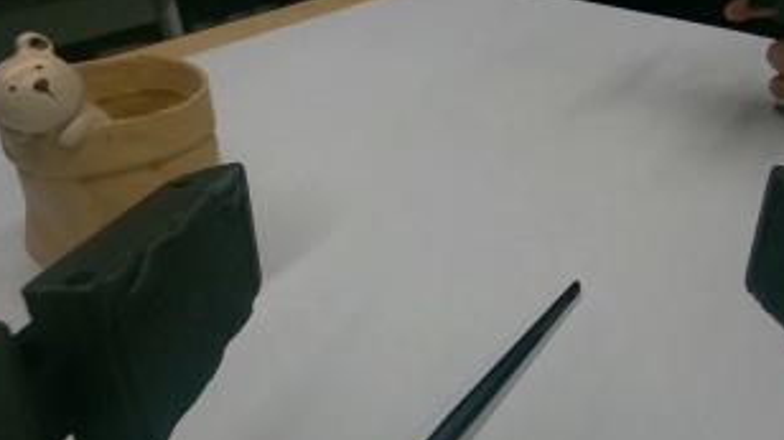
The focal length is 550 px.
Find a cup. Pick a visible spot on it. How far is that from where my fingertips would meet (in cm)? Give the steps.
Where the fingertips would meet: at (512, 221), depth ≈ 11.2 cm
Cup: at (115, 161), depth ≈ 20.3 cm
Ahead = object depth - fingertip depth = 20.3 - 11.2 = 9.1 cm
Right of the fingertips ≈ -13.8 cm
Down from the fingertips ≈ -2.0 cm
Total distance = √(ahead² + right² + down²) = √(9.1² + (-13.8)² + (-2.0)²) = 16.7 cm
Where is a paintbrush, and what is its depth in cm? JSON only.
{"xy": [484, 398], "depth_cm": 20.0}
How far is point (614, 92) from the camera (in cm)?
43.3
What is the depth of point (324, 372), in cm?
21.0
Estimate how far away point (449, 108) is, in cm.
39.8
